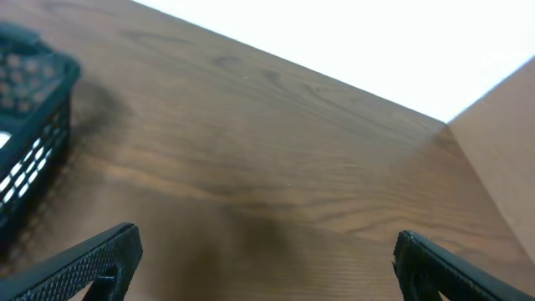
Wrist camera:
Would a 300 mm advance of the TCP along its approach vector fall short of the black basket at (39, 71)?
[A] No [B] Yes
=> A
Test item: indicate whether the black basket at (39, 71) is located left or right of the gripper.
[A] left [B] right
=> A
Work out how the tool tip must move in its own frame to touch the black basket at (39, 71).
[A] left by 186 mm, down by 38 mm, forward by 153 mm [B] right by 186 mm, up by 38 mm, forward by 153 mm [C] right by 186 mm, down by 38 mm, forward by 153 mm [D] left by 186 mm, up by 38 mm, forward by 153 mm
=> D
